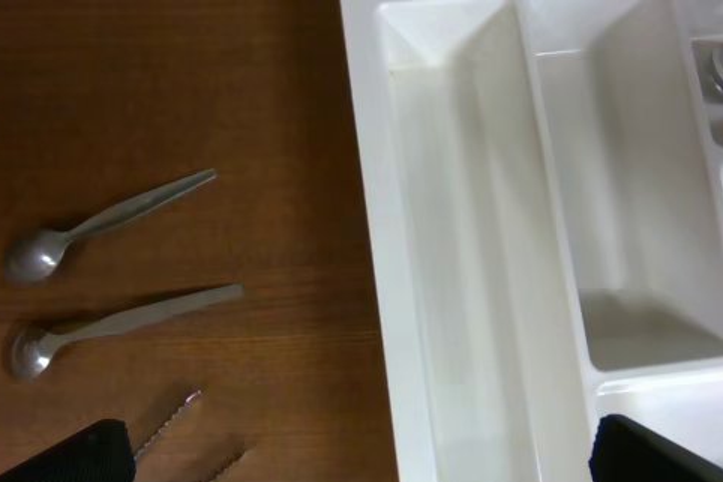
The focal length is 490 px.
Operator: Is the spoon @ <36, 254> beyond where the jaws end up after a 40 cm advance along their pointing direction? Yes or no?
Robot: no
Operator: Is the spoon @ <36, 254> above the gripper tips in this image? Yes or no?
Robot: Yes.
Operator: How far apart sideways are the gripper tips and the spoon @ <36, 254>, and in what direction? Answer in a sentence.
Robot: Lining my fingers up with the spoon @ <36, 254> takes a sideways move of 18.3 cm left.
